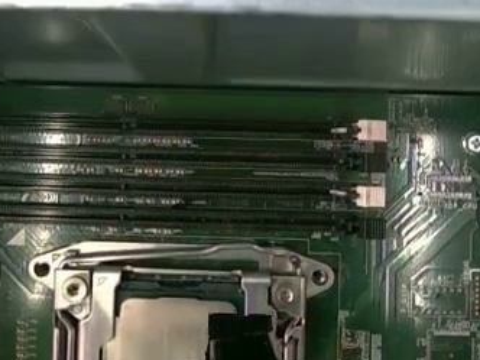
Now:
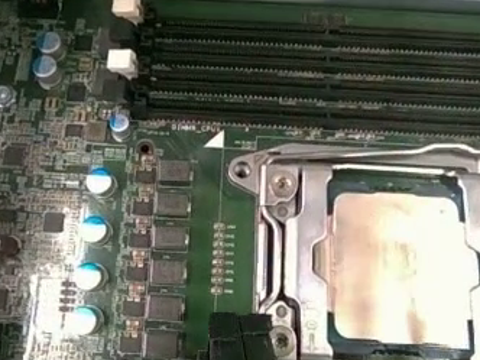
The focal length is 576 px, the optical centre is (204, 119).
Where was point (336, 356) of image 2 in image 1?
out of view
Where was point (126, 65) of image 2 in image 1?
out of view
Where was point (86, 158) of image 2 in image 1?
out of view
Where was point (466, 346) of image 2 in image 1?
out of view
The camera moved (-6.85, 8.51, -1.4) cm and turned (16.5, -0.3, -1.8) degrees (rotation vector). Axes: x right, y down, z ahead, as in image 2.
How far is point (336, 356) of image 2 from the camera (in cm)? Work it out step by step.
Match in image 1: out of view, so can't triangulate
Estimated depth ≈ 16.4 cm
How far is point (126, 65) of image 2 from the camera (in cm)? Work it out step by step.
Match in image 1: out of view, so can't triangulate
Estimated depth ≈ 17.8 cm
